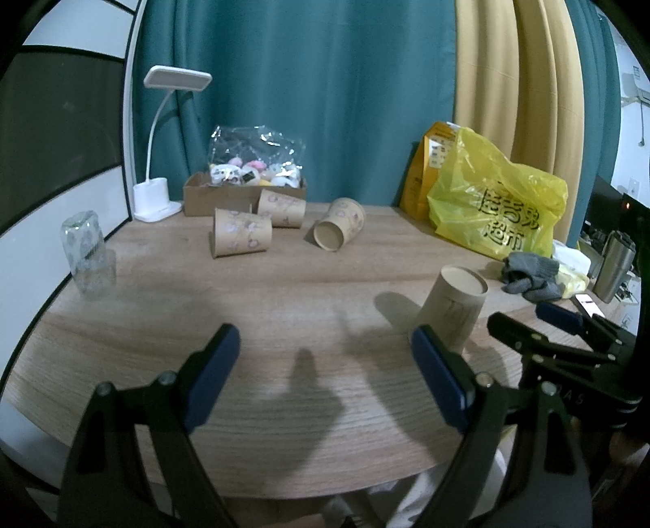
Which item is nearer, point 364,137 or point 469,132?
point 469,132

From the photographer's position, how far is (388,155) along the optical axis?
1.882ft

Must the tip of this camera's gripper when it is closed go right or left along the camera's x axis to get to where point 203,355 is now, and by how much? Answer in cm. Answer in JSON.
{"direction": "left", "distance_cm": 4.6}

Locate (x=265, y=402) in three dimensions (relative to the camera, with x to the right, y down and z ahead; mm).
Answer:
(-46, 109, 172)

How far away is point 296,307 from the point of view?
0.913 ft

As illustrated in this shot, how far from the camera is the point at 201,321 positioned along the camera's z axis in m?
0.23

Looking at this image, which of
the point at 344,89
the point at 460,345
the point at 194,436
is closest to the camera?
the point at 194,436

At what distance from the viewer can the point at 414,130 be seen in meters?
0.54

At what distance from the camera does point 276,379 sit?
193 millimetres

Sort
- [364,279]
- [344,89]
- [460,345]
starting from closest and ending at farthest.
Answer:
[460,345]
[364,279]
[344,89]

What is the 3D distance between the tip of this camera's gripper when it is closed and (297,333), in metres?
0.12

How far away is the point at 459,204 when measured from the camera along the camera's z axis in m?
0.47

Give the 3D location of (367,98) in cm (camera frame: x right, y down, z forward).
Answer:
(10.6, -40.1, 49.9)

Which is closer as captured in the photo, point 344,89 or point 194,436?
point 194,436

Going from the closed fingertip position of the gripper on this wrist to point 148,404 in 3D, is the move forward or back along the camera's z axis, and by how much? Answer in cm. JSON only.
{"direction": "back", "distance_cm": 7.6}

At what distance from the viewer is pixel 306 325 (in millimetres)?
255

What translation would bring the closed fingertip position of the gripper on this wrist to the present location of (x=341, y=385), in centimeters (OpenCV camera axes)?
(1.5, 6.9, 6.5)

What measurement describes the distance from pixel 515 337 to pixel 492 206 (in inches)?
17.25

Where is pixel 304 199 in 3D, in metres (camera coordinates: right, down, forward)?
(-0.041, -0.133, 0.498)

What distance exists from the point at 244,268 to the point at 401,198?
1.606 ft

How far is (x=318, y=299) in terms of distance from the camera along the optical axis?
0.29m

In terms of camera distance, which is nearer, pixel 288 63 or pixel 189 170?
pixel 288 63

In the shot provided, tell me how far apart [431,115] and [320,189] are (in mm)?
375

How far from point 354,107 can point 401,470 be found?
659 millimetres

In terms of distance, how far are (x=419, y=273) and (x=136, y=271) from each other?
1.415 feet

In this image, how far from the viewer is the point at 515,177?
36.9cm

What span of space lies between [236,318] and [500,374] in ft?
0.97
